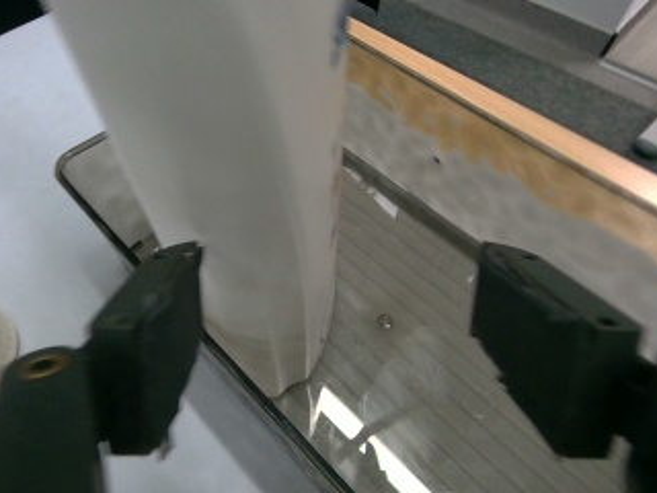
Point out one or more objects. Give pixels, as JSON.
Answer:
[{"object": "white bottle", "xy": [224, 155]}]

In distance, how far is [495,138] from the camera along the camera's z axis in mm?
203

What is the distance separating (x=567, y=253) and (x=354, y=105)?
0.136 metres

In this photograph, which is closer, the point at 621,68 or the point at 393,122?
the point at 393,122

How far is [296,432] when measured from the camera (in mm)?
125

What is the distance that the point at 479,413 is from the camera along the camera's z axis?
0.202 m

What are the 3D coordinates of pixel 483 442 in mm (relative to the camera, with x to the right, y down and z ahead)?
(66, 84, 196)

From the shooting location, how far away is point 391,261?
243mm

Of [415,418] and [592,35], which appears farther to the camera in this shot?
[592,35]

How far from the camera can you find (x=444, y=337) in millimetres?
221

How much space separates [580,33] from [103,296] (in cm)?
158.5

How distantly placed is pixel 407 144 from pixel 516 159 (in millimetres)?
62

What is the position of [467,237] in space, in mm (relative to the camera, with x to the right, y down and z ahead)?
(76, -5, 252)

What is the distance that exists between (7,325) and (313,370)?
0.497 feet

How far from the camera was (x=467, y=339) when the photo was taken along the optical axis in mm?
220

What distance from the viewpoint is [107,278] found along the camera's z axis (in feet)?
0.768

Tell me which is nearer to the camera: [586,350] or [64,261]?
[586,350]

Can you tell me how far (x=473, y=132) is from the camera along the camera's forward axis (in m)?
0.211
